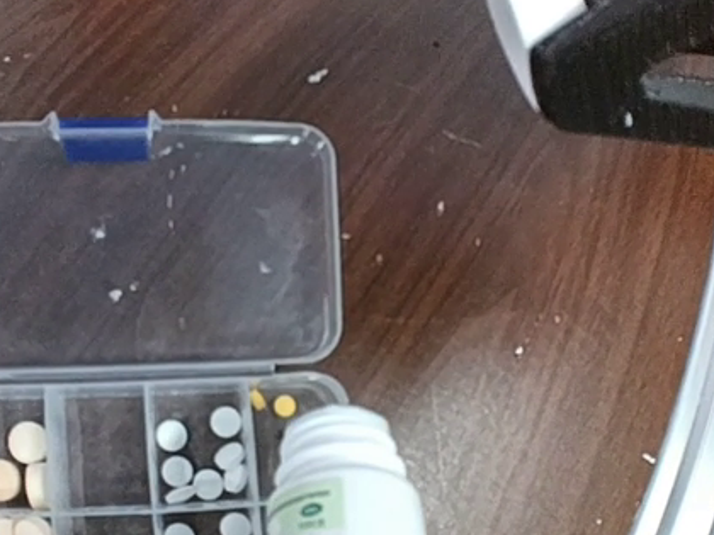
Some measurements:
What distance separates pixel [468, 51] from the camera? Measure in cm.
Approx. 22.5cm
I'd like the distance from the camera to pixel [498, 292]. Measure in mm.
Approx. 187mm
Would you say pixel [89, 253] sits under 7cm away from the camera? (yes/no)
No
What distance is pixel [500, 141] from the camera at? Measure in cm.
Approx. 21.1cm
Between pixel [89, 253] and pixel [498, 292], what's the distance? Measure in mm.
Approx. 130mm
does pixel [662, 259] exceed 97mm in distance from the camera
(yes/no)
Yes
